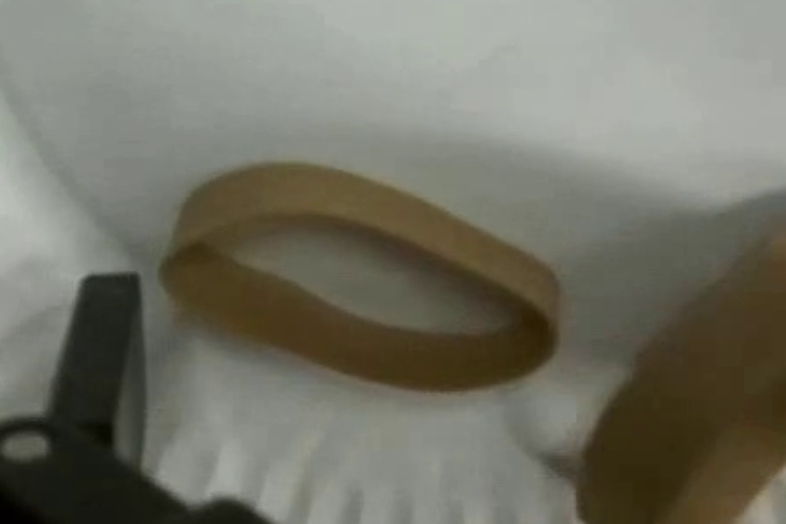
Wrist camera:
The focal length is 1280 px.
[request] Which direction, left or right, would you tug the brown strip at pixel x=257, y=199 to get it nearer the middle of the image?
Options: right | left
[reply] right
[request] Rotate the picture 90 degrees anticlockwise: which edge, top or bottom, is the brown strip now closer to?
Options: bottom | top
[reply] bottom
